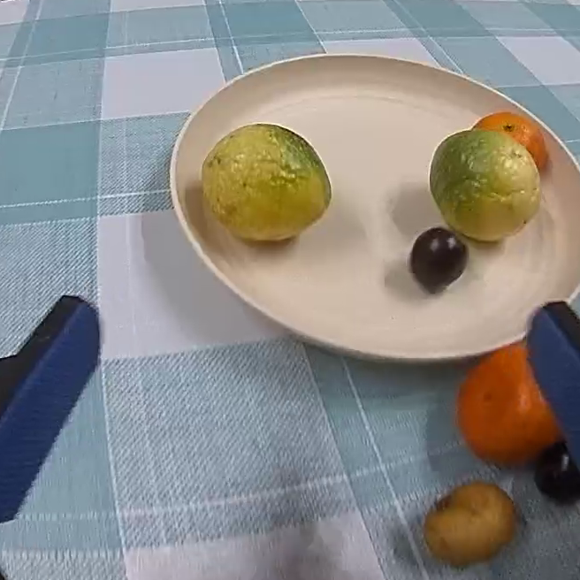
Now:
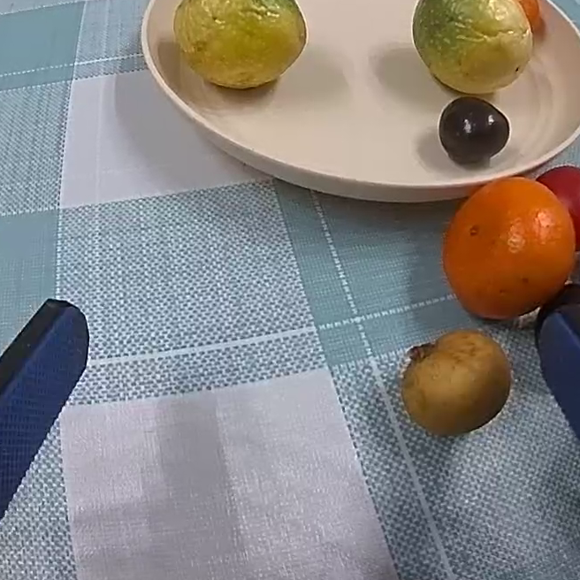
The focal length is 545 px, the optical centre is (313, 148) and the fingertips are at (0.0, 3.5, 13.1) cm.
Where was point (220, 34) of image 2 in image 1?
[250, 201]
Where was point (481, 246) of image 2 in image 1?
[493, 409]
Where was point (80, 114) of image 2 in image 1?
[109, 258]
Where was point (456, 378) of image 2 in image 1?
[472, 527]
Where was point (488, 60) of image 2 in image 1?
[500, 217]
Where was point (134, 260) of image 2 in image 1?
[178, 415]
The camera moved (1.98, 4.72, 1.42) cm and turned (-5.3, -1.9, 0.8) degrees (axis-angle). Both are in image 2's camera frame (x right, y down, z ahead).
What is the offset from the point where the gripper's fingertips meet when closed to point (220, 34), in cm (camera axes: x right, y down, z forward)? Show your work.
Match in image 1: (250, 201)
Lens distortion: small
With the camera's turn undone = (250, 201) rotated by (5.3, 1.9, -0.8) degrees = (269, 151)
Disparity in y = 151 − 34 = 117 px
Pixels from centre = 151 − 148 = 3 px
Depth = (focal length × move down − pixels from centre × move ahead) / disparity = (545 × 4.72 − 3 × 1.42) / 117 = (2572.4 − 4.26) / 117 = 2568.14 / 117 = 21.9 cm
Right of the camera = (x − centre x) × depth / focal length = (220 − 313) × 21.9 / 545 = -3.7 cm
Down from the camera = (y − centre y) × depth / focal length = (34 − 148) × 21.9 / 545 = -4.6 cm
From the fingertips = (right, down, depth) − fingertips = (-3.7, -4.6, 21.9) − (0.0, 3.5, 13.1) = (-3.7, -8.1, 8.8) cm
Between the fingers? no
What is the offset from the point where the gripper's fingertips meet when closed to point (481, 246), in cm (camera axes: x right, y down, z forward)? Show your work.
Match in image 1: (493, 409)
Lens distortion: too large to triangulate
Estimated depth ≈ 16.7 cm
Right of the camera ≈ 5.4 cm
Down from the camera ≈ 3.1 cm
From the fingertips = (right, down, depth) − fingertips = (5.4, 3.1, 16.7) − (0.0, 3.5, 13.1) = (5.4, -0.4, 3.6) cm
Between the fingers? no
